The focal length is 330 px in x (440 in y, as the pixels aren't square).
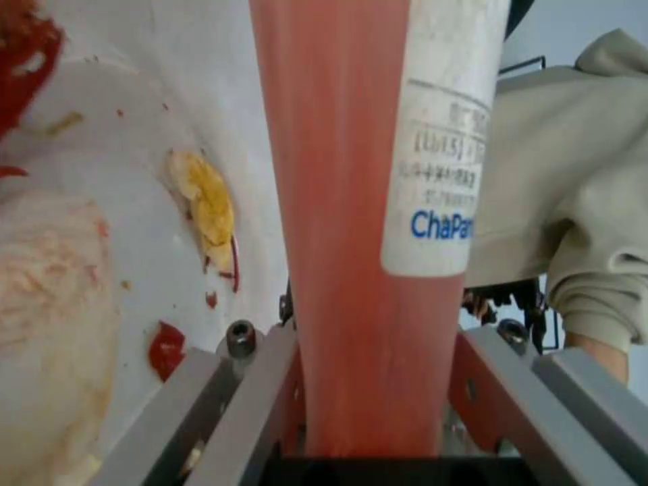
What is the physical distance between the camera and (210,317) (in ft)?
0.770

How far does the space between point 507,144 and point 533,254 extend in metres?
0.175

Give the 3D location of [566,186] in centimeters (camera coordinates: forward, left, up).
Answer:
(60.0, -44.7, 8.0)

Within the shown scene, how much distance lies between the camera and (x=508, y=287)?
789mm

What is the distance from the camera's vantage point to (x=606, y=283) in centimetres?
49.9

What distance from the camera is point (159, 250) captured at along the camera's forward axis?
194 millimetres

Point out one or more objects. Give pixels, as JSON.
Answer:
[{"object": "red cup", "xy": [364, 203]}]

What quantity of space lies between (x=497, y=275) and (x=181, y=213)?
27.29 inches

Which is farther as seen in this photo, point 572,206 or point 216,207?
point 572,206

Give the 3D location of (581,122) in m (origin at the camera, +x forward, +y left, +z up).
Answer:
(0.611, -0.484, 0.173)

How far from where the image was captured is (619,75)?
62.2cm

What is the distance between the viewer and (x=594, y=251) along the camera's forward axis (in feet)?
1.688

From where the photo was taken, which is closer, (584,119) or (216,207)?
(216,207)

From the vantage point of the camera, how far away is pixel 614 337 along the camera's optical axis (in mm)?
484

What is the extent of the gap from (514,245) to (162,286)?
67.2 centimetres

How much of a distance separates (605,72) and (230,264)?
0.786 m

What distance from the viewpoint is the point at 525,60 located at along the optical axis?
1.819 metres

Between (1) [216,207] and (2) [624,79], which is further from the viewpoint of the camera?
(2) [624,79]
